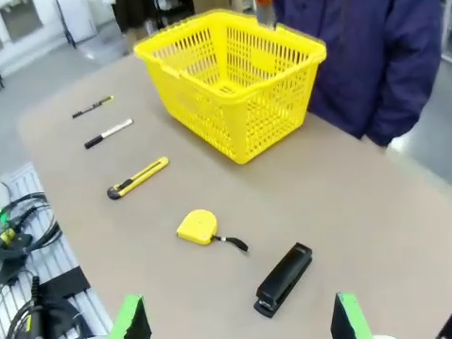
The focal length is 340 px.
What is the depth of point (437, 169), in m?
1.829
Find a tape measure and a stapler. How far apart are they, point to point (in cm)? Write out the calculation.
Tape measure: pixel (199, 227), depth ≈ 57.2 cm
Stapler: pixel (283, 279), depth ≈ 47.4 cm
Difference across the image ≈ 14.4 cm
Depth difference = 57.2 − 47.4 = 9.8 cm
Distance = √(difference across the image² + depth difference²) = √(14.4² + 9.8²) = 17.4 cm
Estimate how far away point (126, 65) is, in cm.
105.3
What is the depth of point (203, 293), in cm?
51.7
